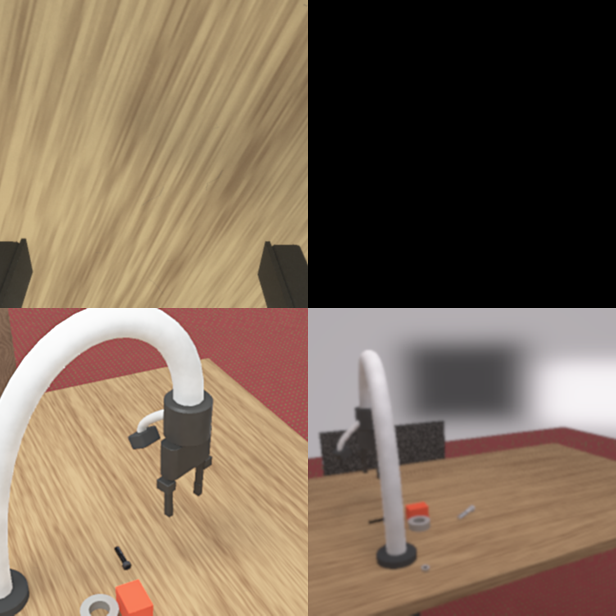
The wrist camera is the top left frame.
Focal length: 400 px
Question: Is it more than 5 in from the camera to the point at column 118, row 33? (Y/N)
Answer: Y.

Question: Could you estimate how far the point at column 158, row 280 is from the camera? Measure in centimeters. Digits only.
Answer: 26

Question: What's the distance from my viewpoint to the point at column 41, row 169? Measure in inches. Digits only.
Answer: 8

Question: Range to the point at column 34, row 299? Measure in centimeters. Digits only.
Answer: 27

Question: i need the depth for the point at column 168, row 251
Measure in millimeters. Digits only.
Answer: 249

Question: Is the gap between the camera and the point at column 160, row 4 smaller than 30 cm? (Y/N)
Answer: Y.

